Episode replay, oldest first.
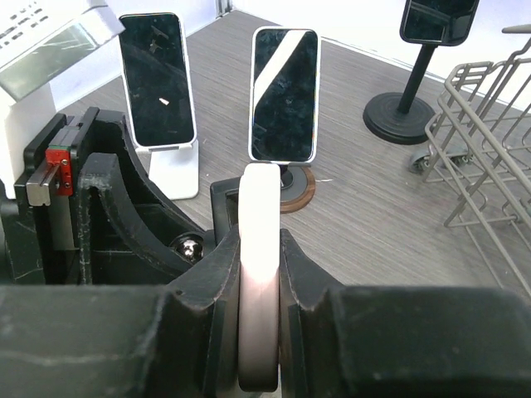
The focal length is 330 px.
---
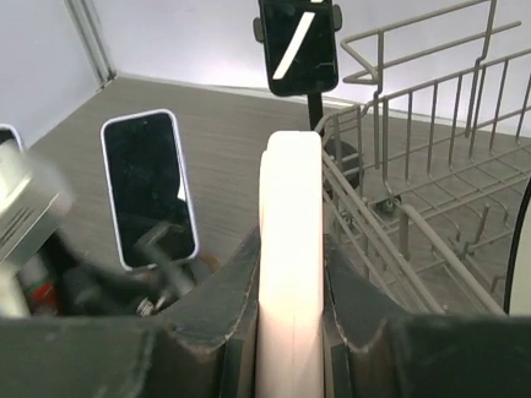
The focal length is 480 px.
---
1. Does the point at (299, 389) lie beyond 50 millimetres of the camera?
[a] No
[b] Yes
b
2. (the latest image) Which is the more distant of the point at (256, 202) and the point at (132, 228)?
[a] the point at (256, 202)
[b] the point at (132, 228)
a
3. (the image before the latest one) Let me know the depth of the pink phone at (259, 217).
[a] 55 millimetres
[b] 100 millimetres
b
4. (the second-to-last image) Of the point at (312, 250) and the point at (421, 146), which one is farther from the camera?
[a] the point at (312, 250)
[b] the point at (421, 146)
b
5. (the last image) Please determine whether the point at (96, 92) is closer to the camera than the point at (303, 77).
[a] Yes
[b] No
b
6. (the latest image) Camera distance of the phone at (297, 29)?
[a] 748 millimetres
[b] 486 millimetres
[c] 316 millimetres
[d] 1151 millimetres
b
